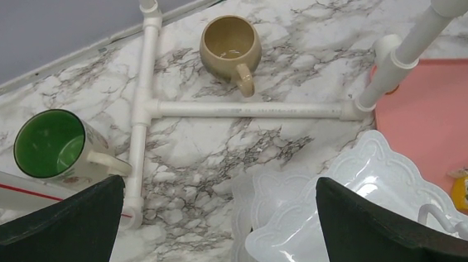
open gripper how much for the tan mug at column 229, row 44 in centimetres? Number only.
9.6
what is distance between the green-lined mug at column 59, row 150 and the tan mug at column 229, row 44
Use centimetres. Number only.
32.6
